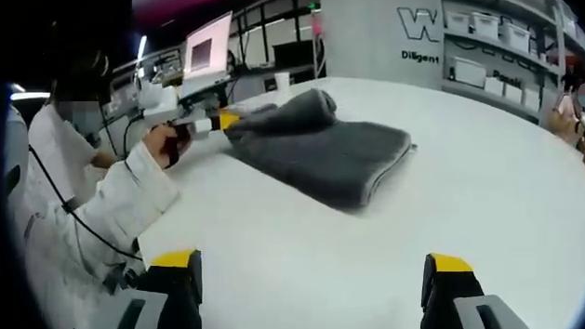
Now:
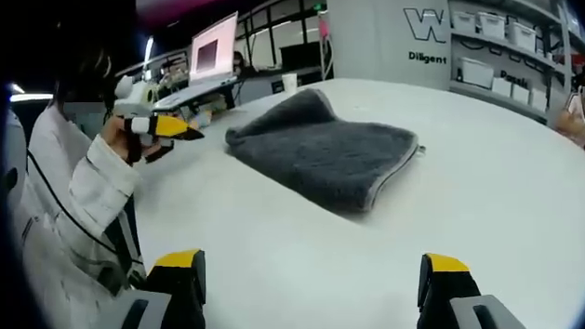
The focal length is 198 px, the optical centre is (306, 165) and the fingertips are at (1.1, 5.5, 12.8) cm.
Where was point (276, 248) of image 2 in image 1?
[275, 242]
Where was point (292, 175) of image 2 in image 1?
[290, 171]
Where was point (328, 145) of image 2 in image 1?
[325, 143]
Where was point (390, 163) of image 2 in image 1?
[384, 160]
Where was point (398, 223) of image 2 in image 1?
[393, 218]
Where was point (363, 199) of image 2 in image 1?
[359, 194]
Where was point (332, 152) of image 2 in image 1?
[329, 150]
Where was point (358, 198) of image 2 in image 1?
[354, 193]
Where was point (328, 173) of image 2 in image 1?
[326, 170]
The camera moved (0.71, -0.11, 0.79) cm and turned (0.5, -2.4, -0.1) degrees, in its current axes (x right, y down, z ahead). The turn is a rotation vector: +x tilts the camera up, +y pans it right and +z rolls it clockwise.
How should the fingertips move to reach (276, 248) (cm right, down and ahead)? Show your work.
Same point in image 1: (275, 242)
Lens distortion: small
Without the rotation = (275, 242) rotated by (-0.5, 2.4, 0.1) degrees = (283, 244)
Shift in x = 283 - 276 = 7 px, too small to triangulate
Depth by eye ~ 18.4 cm
Right of the camera ~ -3.0 cm
Down from the camera ~ 8.3 cm
Offset = (right, down, depth) - fingertips = (-3.0, 8.3, 18.4) - (1.1, 5.5, 12.8) = (-4.1, 2.8, 5.6) cm
Between the fingers? no
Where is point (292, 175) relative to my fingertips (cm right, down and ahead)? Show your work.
Same point in image 1: (290, 171)
Lens distortion: small
Without the rotation = (290, 171) rotated by (-0.5, 2.4, 0.1) degrees = (298, 173)
Shift in x = 298 - 292 = 6 px, too small to triangulate
Depth by eye ~ 25.6 cm
Right of the camera = (x - centre x) * depth / focal length = (292 - 306) * 25.6 / 198 = -1.8 cm
Down from the camera = (y - centre y) * depth / focal length = (175 - 165) * 25.6 / 198 = 1.3 cm
Offset = (right, down, depth) - fingertips = (-1.8, 1.3, 25.6) - (1.1, 5.5, 12.8) = (-2.9, -4.2, 12.8) cm
Between the fingers? no
